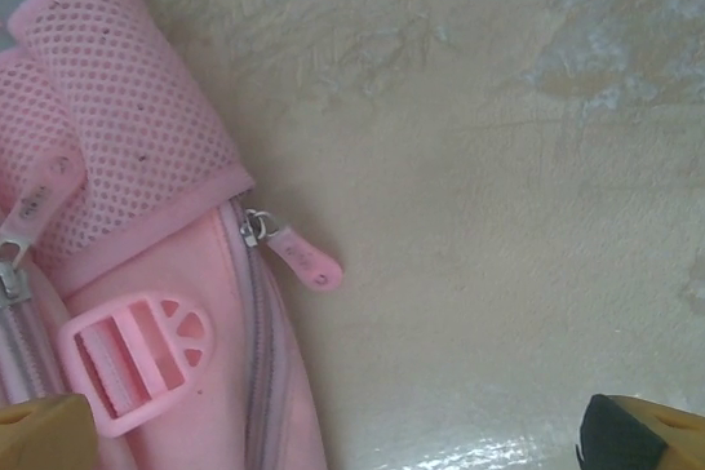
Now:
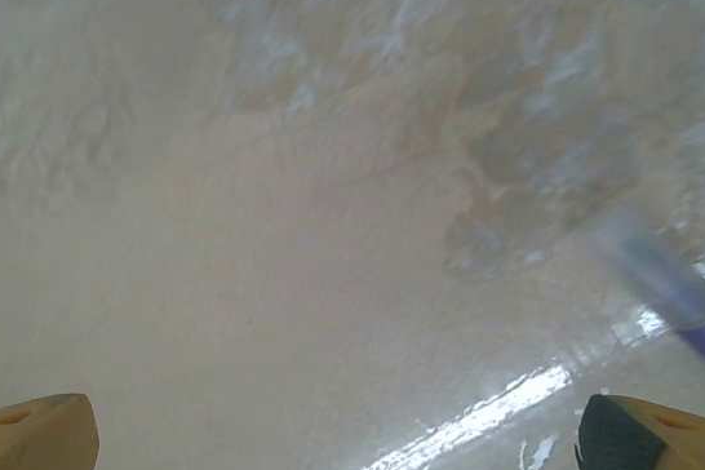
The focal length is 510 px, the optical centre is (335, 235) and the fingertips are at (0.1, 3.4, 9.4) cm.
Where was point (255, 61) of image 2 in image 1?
[574, 50]
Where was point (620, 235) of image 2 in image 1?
out of view
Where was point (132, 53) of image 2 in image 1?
[451, 2]
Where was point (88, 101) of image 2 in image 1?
[382, 29]
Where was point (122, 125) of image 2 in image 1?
[408, 63]
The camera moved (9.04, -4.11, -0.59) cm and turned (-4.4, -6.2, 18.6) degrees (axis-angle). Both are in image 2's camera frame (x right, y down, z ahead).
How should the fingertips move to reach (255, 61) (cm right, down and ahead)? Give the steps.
Same point in image 1: (574, 50)
Lens distortion: small
Without the rotation = (574, 50) rotated by (4.4, 6.2, -18.6) degrees = (568, -90)
Parallax in x = 568 − 255 = 313 px
Pixels from centre = 568 − 335 = 233 px
Depth = (focal length × move right − pixels from centre × move ahead) / parallax = (510 × 9.04 − 233 × (-0.59)) / 313 = (4610.4 − (-137.47)) / 313 = 4747.87 / 313 = 15.2 cm
Right of the camera = (x − centre x) × depth / focal length = (255 − 335) × 15.2 / 510 = -2.4 cm
Down from the camera = (y − centre y) × depth / focal length = (61 − 235) × 15.2 / 510 = -5.2 cm
From the fingertips = (right, down, depth) − fingertips = (-2.4, -5.2, 15.2) − (0.1, 3.4, 9.4) = (-2.5, -8.6, 5.8) cm
Between the fingers? no
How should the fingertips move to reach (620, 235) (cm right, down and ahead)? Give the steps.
Same point in image 1: out of view, so can't triangulate
Estimated depth ≈ 13.7 cm
Right of the camera = (x − centre x) × depth / focal length = (620 − 335) × 13.7 / 510 = 7.7 cm
Down from the camera = (y − centre y) × depth / focal length = (235 − 235) × 13.7 / 510 = 0.0 cm
From the fingertips = (right, down, depth) − fingertips = (7.7, 0.0, 13.7) − (0.1, 3.4, 9.4) = (7.6, -3.4, 4.3) cm
Between the fingers? no
